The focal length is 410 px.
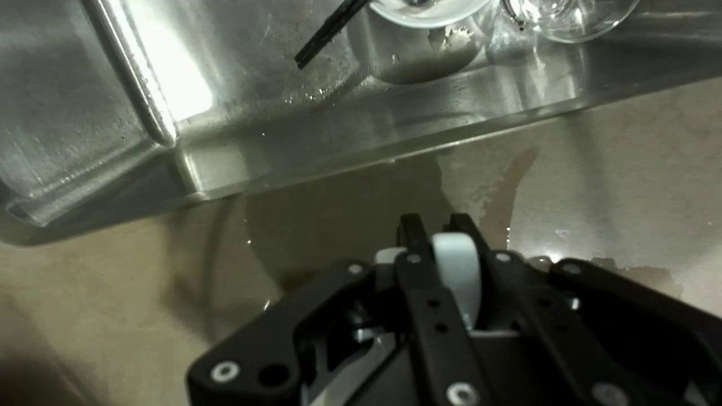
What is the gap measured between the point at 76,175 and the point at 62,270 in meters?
0.087

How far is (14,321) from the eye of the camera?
0.227m

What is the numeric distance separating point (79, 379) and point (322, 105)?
25.5 cm

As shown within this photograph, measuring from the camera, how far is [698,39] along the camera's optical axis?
0.231 metres

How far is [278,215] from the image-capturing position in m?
0.195

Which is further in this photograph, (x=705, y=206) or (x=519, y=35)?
(x=519, y=35)

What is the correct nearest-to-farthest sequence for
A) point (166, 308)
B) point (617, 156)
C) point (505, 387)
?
1. point (505, 387)
2. point (617, 156)
3. point (166, 308)

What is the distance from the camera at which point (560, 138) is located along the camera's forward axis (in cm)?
17.5

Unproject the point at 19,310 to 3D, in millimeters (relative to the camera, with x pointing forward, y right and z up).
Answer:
(224, -186, -58)

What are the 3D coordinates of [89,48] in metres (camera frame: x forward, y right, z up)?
(0.316, -0.209, 0.118)

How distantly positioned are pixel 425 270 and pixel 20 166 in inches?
9.97

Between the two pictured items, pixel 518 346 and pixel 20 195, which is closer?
pixel 518 346

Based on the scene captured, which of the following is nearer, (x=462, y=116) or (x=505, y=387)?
(x=505, y=387)

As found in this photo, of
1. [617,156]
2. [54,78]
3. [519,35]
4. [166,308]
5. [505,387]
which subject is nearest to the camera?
[505,387]

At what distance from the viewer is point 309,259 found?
20.4 cm

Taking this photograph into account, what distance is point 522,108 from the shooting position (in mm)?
334

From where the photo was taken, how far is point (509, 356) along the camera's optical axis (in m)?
0.089

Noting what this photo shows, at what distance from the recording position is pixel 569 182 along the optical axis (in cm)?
18.3

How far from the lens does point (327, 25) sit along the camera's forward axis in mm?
254

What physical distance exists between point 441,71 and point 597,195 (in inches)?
7.49

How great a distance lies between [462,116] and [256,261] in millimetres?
205

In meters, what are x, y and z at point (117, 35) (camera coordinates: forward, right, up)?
(0.333, -0.197, 0.136)

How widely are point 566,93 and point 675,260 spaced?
17.9 cm
